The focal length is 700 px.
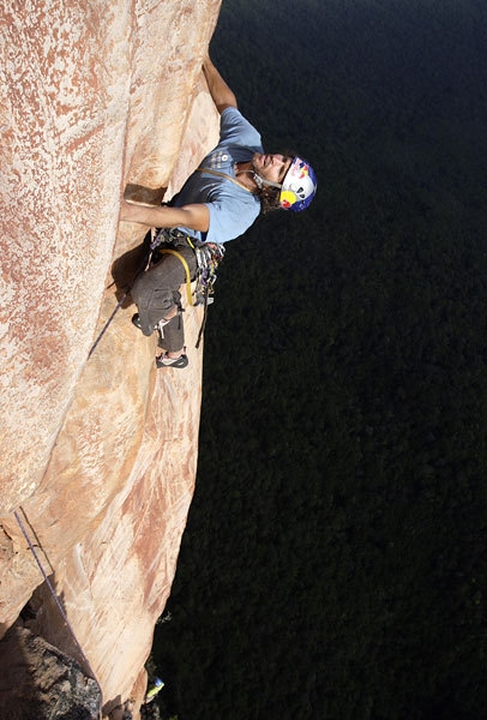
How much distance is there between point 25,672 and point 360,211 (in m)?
22.9

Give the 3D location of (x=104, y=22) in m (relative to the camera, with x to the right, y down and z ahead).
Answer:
(-0.46, -1.13, 2.34)

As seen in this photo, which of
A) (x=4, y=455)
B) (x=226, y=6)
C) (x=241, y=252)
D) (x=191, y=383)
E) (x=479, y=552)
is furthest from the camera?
(x=226, y=6)

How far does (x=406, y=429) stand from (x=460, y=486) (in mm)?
2266

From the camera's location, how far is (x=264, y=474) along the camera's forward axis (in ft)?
61.0

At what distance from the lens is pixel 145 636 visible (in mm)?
6910

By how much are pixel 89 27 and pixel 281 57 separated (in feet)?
93.6

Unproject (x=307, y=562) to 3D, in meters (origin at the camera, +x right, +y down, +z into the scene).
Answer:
(1.59, 5.01, 17.34)

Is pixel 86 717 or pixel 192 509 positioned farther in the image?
pixel 192 509

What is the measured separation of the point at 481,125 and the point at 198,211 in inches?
1146

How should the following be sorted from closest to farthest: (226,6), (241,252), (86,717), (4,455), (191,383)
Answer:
(4,455) < (86,717) < (191,383) < (241,252) < (226,6)

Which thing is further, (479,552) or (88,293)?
(479,552)

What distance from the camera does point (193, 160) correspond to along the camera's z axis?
4867mm

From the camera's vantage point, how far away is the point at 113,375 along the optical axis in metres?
3.96

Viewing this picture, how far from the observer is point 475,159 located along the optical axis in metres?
27.7

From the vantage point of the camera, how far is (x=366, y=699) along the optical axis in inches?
616

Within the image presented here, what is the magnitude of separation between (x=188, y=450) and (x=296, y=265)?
17457 mm

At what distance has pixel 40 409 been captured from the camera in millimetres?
2857

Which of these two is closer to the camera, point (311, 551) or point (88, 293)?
point (88, 293)

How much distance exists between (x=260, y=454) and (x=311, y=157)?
12085mm

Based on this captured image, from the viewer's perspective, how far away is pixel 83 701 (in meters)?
3.52

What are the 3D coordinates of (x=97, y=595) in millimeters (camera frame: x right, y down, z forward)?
(-1103, 1784, 5293)

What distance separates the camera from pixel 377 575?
56.3 feet
